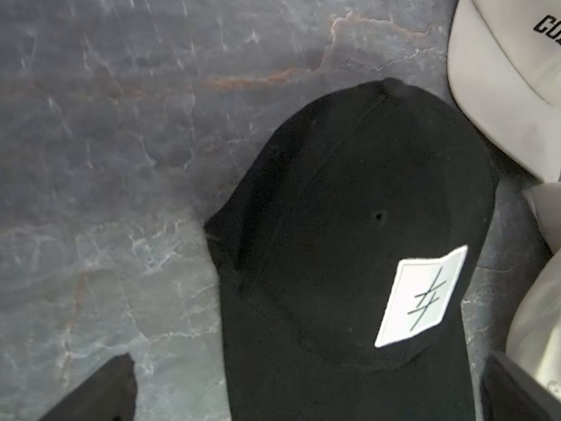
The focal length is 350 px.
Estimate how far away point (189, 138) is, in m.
0.188
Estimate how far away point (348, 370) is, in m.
0.195
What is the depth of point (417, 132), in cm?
17.1
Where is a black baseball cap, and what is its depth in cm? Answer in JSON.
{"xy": [339, 234], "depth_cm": 15.8}
